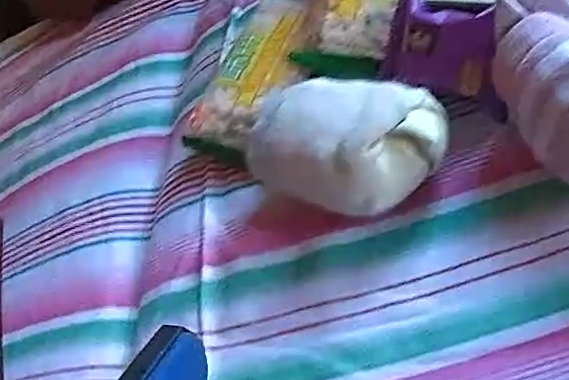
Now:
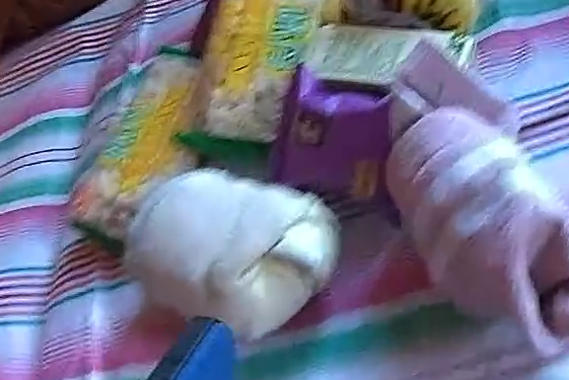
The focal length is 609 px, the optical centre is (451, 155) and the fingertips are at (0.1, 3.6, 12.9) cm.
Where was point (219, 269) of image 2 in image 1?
[347, 145]
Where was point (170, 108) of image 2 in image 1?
[279, 35]
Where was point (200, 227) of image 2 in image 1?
[327, 113]
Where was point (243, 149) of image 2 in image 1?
[355, 64]
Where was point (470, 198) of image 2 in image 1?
out of view
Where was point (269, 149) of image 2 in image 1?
[379, 63]
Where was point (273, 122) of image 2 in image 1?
[381, 41]
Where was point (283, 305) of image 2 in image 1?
[404, 181]
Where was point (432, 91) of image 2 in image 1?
[529, 0]
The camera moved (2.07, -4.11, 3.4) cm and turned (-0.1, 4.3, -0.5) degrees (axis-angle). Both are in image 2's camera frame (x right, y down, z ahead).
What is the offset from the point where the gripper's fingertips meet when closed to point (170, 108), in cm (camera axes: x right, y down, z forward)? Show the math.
Match in image 1: (279, 35)
Lens distortion: large, but it has little effect on this depth
Without the rotation = (279, 35) rotated by (0.1, -4.3, 0.5) degrees = (230, 29)
Shift in y = 29 - 108 = -79 px
Pixels from centre = 29 - 155 = -126 px
Depth = (focal length · move down - pixels from centre · move ahead) / shift = (609 · (-4.11) - (-126) · 3.4) / (-79) = (-2502.99 - (-428.4)) / (-79) = -2074.59 / (-79) = 26.3 cm
Right of the camera ≈ -13.1 cm
Down from the camera ≈ -2.2 cm
Offset = (right, down, depth) - fingertips = (-13.1, -2.2, 26.3) - (0.1, 3.6, 12.9) = (-13.2, -5.8, 13.4) cm
Between the fingers? no
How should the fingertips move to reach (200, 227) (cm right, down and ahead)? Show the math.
Match in image 1: (327, 113)
Lens distortion: large, but it has little effect on this depth
Without the rotation = (327, 113) rotated by (0.1, -4.3, 0.5) degrees = (279, 110)
Shift in y = 110 - 227 = -117 px
Pixels from centre = 110 - 155 = -45 px
Depth = (focal length · move down - pixels from centre · move ahead) / shift = (609 · (-4.11) - (-45) · 3.4) / (-117) = (-2502.99 - (-153)) / (-117) = -2349.99 / (-117) = 20.1 cm
Right of the camera ≈ -8.9 cm
Down from the camera ≈ 2.5 cm
Offset = (right, down, depth) - fingertips = (-8.9, 2.5, 20.1) - (0.1, 3.6, 12.9) = (-9.0, -1.1, 7.2) cm
Between the fingers? no
